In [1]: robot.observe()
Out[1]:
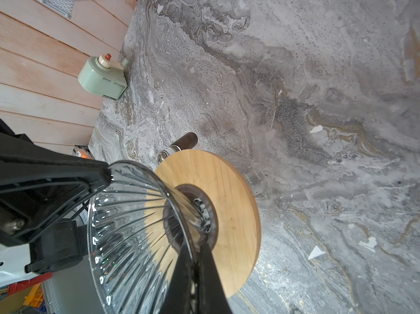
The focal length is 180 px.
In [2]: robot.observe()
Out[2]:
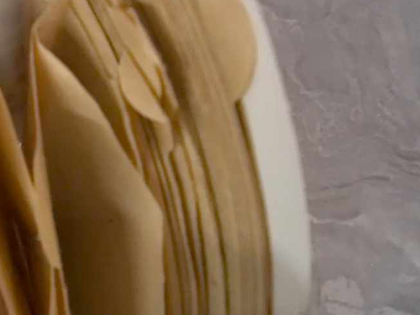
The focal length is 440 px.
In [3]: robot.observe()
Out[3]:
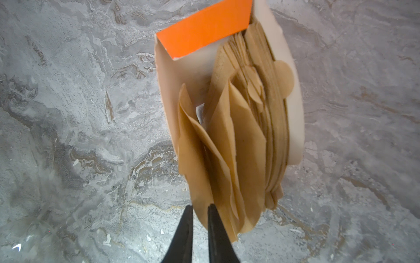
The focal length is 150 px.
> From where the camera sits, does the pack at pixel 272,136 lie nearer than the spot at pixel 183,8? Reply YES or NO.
YES
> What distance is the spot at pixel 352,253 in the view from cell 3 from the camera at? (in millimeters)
The range from the camera to the spot at pixel 352,253 in the view from cell 3 is 129 mm.
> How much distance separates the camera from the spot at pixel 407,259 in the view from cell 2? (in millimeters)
Along the camera's viewing axis, the spot at pixel 407,259 in the view from cell 2 is 163 mm out.
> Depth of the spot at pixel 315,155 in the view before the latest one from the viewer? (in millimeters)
The spot at pixel 315,155 in the view before the latest one has a depth from the camera of 172 mm.
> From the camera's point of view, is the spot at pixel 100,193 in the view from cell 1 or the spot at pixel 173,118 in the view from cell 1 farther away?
Measured from the camera, the farther of the spot at pixel 173,118 in the view from cell 1 and the spot at pixel 100,193 in the view from cell 1 is the spot at pixel 173,118 in the view from cell 1.
